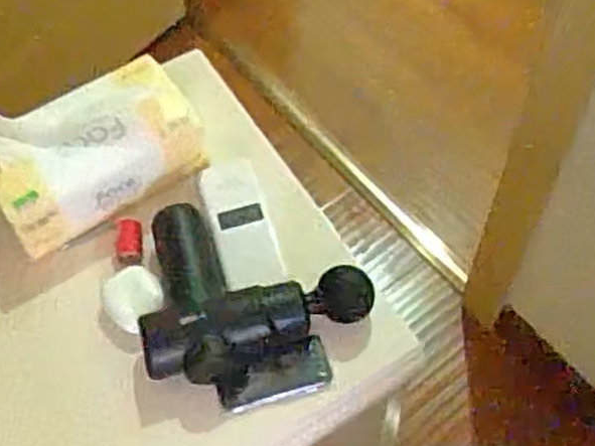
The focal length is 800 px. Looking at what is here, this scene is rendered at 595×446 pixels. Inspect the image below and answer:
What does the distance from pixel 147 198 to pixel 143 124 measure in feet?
0.203

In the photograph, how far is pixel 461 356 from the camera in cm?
112.3

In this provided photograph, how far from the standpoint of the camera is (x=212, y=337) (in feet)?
1.902

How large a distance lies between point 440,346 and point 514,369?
0.111 meters

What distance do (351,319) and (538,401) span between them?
56.1 cm

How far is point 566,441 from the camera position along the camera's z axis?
41.07 inches

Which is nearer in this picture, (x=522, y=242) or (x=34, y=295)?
(x=34, y=295)

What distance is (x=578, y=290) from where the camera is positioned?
1.070 meters

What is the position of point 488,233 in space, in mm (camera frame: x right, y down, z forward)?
(269, 14, 1121)

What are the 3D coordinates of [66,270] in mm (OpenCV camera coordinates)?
(-188, 39, 656)

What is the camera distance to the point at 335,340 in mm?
621

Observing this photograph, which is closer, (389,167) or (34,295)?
(34,295)

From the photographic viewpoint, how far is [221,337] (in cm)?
58.0

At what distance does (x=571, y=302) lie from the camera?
107.4 centimetres

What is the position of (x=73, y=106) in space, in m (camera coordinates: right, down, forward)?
(-0.178, -0.093, 0.642)

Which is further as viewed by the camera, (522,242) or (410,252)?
(410,252)

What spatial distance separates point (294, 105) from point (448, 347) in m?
0.489

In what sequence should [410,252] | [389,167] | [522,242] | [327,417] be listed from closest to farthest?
[327,417] → [522,242] → [410,252] → [389,167]

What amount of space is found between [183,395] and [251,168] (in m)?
0.205

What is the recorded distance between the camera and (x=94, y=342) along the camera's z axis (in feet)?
2.083

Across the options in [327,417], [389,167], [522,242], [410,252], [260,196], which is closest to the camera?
[327,417]

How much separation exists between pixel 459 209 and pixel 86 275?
0.783m

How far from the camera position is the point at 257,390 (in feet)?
1.968
